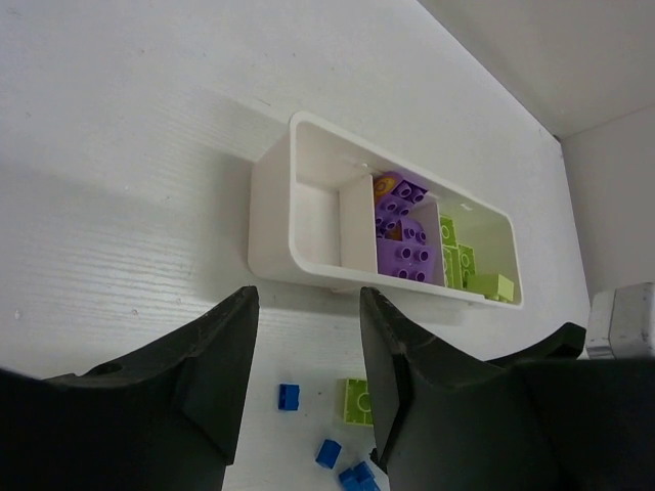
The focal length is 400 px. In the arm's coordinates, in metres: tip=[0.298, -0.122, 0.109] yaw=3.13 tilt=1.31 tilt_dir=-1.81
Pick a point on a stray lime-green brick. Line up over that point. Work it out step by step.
Stray lime-green brick: pixel (358, 413)
Spot straight below the gripper: (196, 328)
Offset right in the image: about 0.120 m
Offset up in the image: about -0.049 m
Image right, in the arm's axes = (cos(yaw), sin(yaw)) = (cos(3.13), sin(3.13)) = (-1.000, 0.012)
Image up, in the arm's axes = (-sin(yaw), cos(yaw)) = (-0.012, -1.000)
Move = offset right * image right + offset up * image up = 0.120 * (-1.000, 0.012) + (-0.049) * (-0.012, -1.000) = (-0.119, 0.050) m
New position = tip + move = (0.298, -0.122) + (-0.119, 0.050) = (0.179, -0.072) m
Distance to move = sqrt((-0.119)^2 + 0.050^2) = 0.129 m
Lined up before the move (within 0.02 m)? 0.129 >= 0.02, so no
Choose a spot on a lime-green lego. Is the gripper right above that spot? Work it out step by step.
Lime-green lego: pixel (494, 286)
Spot straight below the gripper: (196, 328)
Offset right in the image: about 0.254 m
Offset up in the image: about 0.056 m
Image right, in the arm's axes = (cos(yaw), sin(yaw)) = (cos(3.13), sin(3.13)) = (-1.000, 0.012)
Image up, in the arm's axes = (-sin(yaw), cos(yaw)) = (-0.012, -1.000)
Move = offset right * image right + offset up * image up = 0.254 * (-1.000, 0.012) + 0.056 * (-0.012, -1.000) = (-0.255, -0.053) m
New position = tip + move = (0.298, -0.122) + (-0.255, -0.053) = (0.043, -0.175) m
Distance to move = sqrt((-0.255)^2 + (-0.053)^2) = 0.260 m
Lined up (within 0.02 m)? 0.260 >= 0.02, so no
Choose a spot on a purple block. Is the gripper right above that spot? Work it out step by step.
Purple block: pixel (401, 260)
Spot straight below the gripper: (196, 328)
Offset right in the image: about 0.127 m
Offset up in the image: about 0.055 m
Image right, in the arm's axes = (cos(yaw), sin(yaw)) = (cos(3.13), sin(3.13)) = (-1.000, 0.012)
Image up, in the arm's axes = (-sin(yaw), cos(yaw)) = (-0.012, -1.000)
Move = offset right * image right + offset up * image up = 0.127 * (-1.000, 0.012) + 0.055 * (-0.012, -1.000) = (-0.128, -0.053) m
New position = tip + move = (0.298, -0.122) + (-0.128, -0.053) = (0.170, -0.175) m
Distance to move = sqrt((-0.128)^2 + (-0.053)^2) = 0.139 m
Lined up (within 0.02 m)? 0.139 >= 0.02, so no
